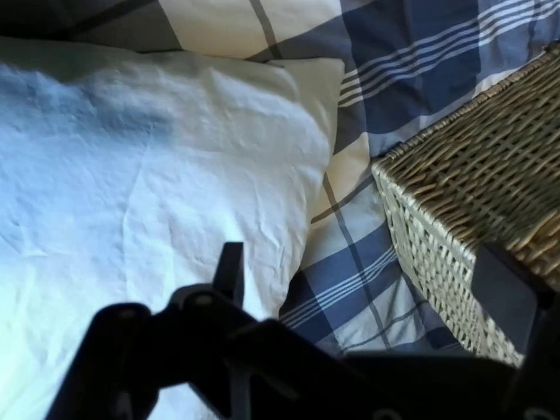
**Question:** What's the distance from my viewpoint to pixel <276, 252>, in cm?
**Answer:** 46.6 cm

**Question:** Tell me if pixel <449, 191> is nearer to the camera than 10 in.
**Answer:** no

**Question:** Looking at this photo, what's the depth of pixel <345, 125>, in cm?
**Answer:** 49.1 cm

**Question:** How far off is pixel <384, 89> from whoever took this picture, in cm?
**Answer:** 48.5 cm

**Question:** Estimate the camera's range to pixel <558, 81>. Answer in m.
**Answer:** 0.517 m

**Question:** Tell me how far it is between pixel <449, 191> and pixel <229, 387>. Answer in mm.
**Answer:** 436 mm

